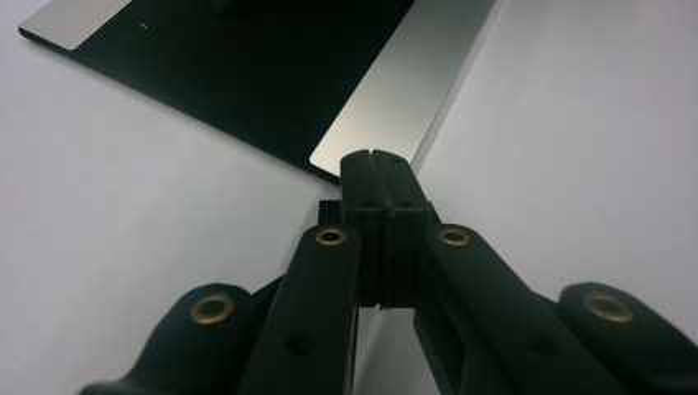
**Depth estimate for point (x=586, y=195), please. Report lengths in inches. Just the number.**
4.5

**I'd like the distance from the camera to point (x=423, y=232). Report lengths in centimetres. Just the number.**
7.3

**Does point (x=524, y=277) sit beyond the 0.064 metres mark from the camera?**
yes

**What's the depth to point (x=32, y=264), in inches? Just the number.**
4.0

